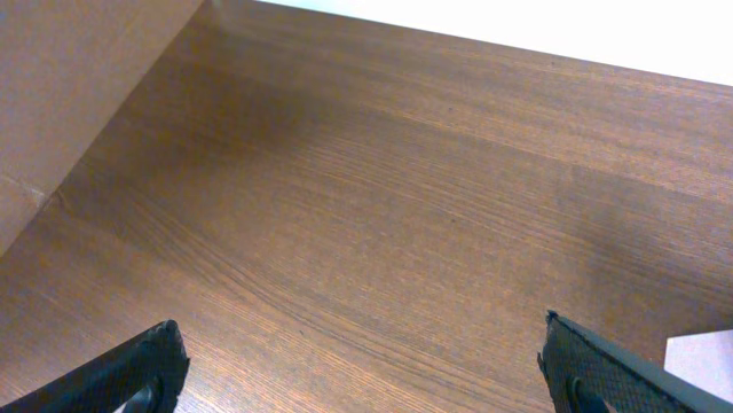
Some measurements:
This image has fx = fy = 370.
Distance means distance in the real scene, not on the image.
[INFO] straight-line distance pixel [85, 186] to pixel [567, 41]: 26.1 in
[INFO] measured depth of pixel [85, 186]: 20.2 in
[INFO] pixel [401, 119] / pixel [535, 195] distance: 7.2 in
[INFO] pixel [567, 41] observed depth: 17.7 in
